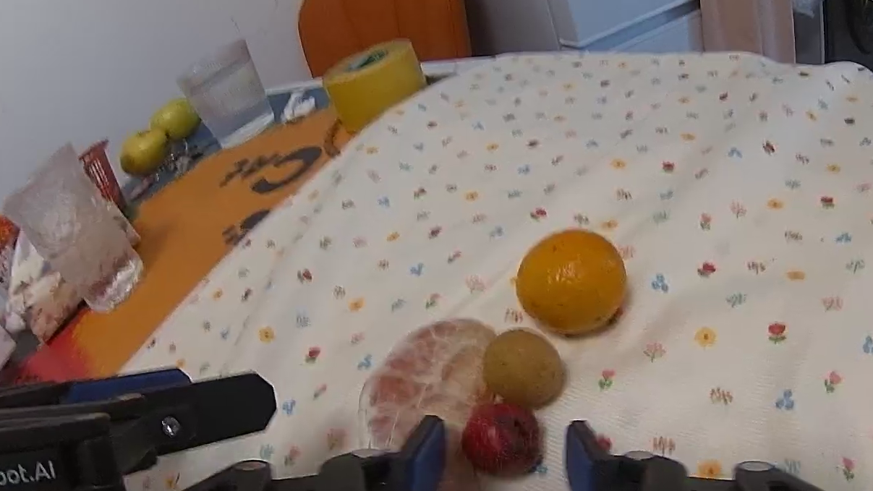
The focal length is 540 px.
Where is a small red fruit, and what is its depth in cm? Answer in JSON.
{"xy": [502, 433], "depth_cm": 15.7}
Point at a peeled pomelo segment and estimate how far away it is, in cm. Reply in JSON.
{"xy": [429, 374], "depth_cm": 18.6}
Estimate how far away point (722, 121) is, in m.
0.28
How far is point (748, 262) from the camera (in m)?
0.20
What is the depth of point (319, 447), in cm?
19.3
